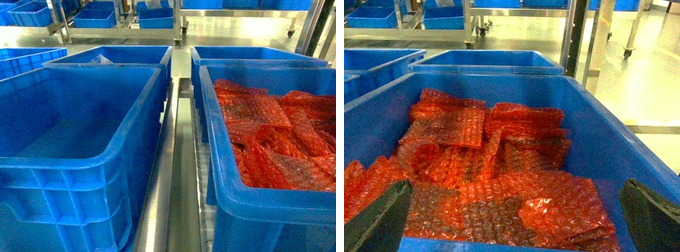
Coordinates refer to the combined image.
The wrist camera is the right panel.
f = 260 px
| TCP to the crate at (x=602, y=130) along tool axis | 19 centimeters |
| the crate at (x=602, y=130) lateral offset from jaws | right: 12 centimeters |
